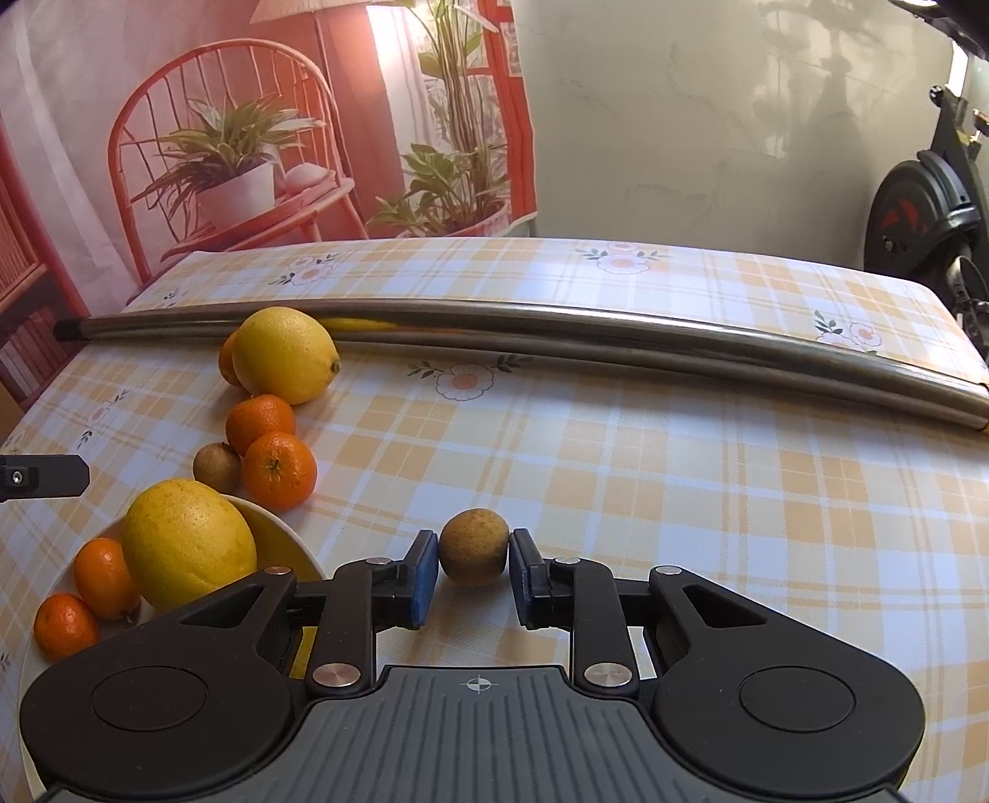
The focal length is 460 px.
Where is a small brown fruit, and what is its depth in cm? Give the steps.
Location: (475, 547)
Edge pixels: (467, 586), (479, 508)
Apparent span = √((479 - 467)² + (586 - 508)²) = 79 px
Actual span ≈ 2.4 cm
Distance = focal length × actual span / apparent span = 460 × 2.4 / 79 = 14.0 cm
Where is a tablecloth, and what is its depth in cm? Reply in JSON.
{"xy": [680, 495], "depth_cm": 17.8}
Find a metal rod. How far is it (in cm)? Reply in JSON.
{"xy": [557, 328], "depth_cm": 23.1}
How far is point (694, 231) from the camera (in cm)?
111.8
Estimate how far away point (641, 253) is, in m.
0.33
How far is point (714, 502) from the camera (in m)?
0.17
